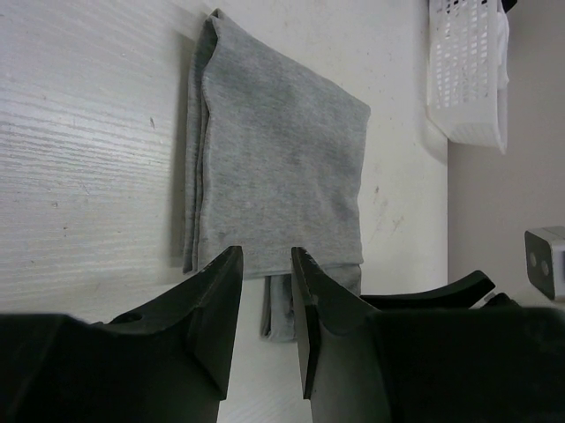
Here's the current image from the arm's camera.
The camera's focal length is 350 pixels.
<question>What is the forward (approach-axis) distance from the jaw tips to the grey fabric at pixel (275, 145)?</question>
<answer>About 10.6 cm.</answer>
